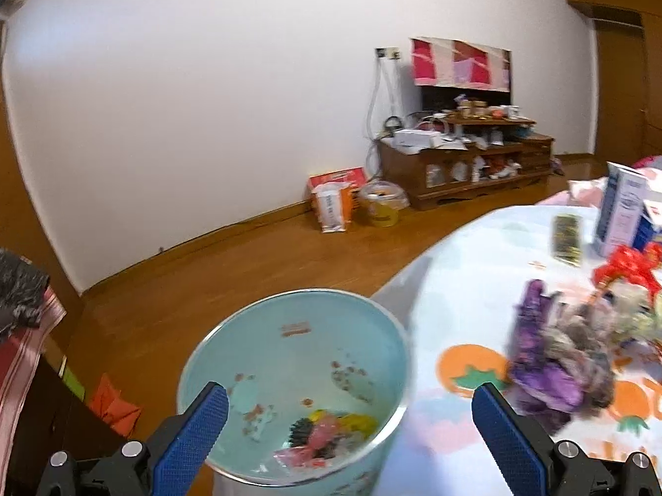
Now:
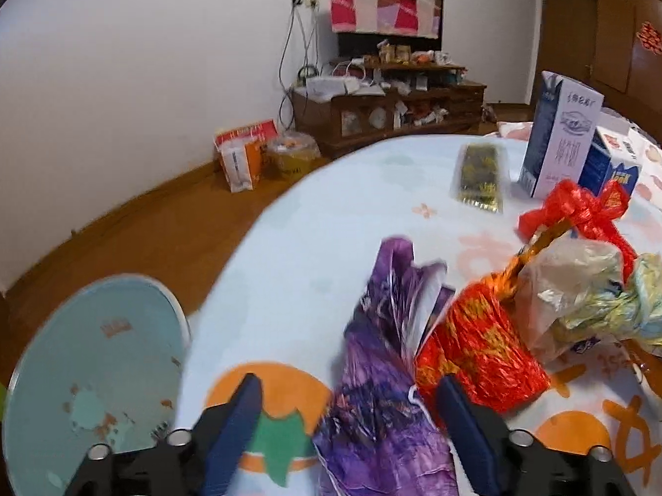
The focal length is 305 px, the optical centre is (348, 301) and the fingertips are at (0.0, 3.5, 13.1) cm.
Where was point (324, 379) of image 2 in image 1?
[502, 353]
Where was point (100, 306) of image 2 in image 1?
[288, 310]
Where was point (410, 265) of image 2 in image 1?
[542, 295]
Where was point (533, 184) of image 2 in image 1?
[601, 246]
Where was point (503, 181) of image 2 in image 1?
[582, 244]
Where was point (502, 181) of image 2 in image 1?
[581, 244]
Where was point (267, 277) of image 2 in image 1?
[456, 298]
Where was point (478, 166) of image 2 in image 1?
[565, 233]
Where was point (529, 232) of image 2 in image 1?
[598, 280]
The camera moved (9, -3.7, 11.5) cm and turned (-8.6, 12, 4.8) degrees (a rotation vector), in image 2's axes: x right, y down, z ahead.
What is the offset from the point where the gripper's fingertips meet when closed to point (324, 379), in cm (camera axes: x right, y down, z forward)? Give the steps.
In image 1: (502, 353)
Lens distortion: too large to triangulate
Depth by eye: about 13.6 cm
Right of the camera = (x - centre x) * depth / focal length = (324 - 348) * 13.6 / 305 = -1.1 cm
Down from the camera = (y - centre y) * depth / focal length = (379 - 301) * 13.6 / 305 = 3.5 cm
From the fingertips = (right, down, depth) - fingertips = (-1.1, 3.5, 13.6) - (0.0, 3.5, 13.1) = (-1.1, 0.0, 0.5) cm
If I closed now, would that point be between the fingertips? maybe
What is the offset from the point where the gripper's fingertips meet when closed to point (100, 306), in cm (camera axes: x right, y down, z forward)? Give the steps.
In image 1: (288, 310)
Lens distortion: too large to triangulate
Depth by eye: about 21.5 cm
Right of the camera: about -23.2 cm
Down from the camera: about 0.5 cm
From the fingertips = (right, down, depth) - fingertips = (-23.2, 0.5, 21.5) - (0.0, 3.5, 13.1) = (-23.2, -3.0, 8.4) cm
If I closed now, would that point be between the fingertips? no
